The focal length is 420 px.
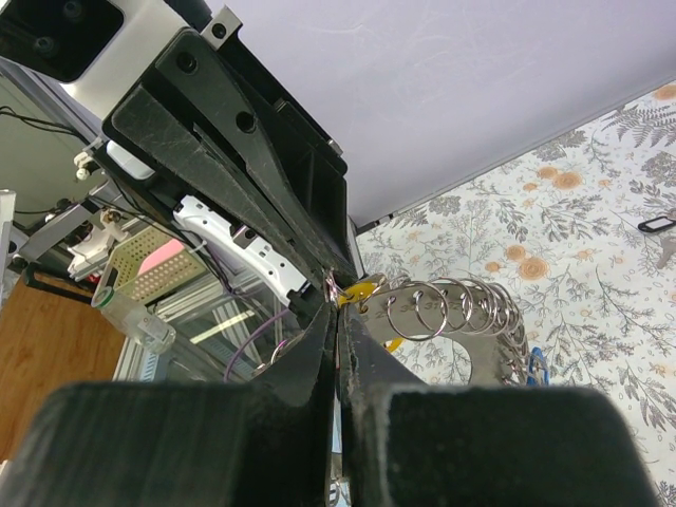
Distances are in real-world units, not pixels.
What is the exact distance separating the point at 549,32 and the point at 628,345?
52.5cm

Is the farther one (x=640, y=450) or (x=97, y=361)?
(x=97, y=361)

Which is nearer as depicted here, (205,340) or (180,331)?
(205,340)

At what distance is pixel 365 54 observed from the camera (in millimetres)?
664

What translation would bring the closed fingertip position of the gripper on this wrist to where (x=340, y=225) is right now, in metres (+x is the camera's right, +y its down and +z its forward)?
(0.000, -0.034, 0.047)

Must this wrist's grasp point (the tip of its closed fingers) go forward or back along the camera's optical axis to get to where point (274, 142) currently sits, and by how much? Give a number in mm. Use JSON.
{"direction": "forward", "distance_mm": 49}

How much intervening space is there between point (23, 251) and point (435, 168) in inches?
31.36

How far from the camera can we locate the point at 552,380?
467 mm

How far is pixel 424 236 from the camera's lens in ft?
2.362

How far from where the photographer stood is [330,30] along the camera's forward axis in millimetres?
635

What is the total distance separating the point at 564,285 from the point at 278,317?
1.505 feet

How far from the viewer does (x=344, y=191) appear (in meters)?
0.214

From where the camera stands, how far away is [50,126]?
655 mm

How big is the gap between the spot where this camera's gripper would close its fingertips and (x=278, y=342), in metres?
0.597

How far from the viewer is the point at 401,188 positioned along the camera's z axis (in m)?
0.837

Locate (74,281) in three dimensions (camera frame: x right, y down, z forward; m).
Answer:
(-0.977, 0.085, 1.497)

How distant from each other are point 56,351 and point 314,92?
1.961 m

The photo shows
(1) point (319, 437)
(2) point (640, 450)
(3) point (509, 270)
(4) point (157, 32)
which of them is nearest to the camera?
(1) point (319, 437)

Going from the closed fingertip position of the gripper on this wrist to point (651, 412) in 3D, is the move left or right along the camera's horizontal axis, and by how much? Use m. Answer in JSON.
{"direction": "right", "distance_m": 0.308}

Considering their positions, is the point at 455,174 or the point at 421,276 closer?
the point at 421,276

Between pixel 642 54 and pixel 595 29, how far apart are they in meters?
0.117

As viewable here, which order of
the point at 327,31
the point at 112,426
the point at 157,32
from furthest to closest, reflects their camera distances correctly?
the point at 327,31, the point at 157,32, the point at 112,426

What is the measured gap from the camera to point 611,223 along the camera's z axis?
0.565m

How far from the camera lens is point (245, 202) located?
6.83 inches

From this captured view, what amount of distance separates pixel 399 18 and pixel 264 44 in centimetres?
21.4

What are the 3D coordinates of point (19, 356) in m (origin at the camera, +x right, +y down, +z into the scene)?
(-1.431, 0.437, 1.815)

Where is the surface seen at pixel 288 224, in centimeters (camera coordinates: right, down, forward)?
(-2.1, -1.4, 16.9)
